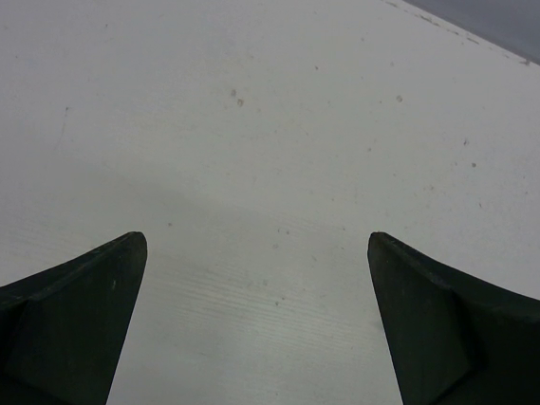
Operator: 19 inches: is the worktop at pixel x=268, y=110 farther than that from the camera? (yes/no)
Robot: No
Operator: How far is the point at x=190, y=319 from where the picture was taken?
Robot: Around 10.4 inches
Operator: Tell me how far into the scene the point at x=2, y=162 sits, measured from the camera.
Robot: Around 10.4 inches
Operator: If I drew a straight line from the worktop at pixel x=268, y=110 to the point at x=2, y=162, how long would it be?
Robot: Around 8.5 inches
